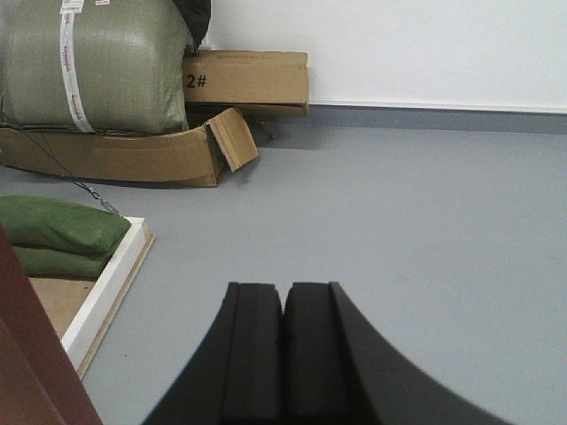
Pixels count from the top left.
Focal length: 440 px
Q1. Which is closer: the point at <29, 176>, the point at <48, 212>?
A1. the point at <48, 212>

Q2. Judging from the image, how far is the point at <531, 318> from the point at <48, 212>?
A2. approx. 1.40 metres

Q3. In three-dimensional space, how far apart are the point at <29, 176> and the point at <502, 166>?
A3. approx. 1.96 metres

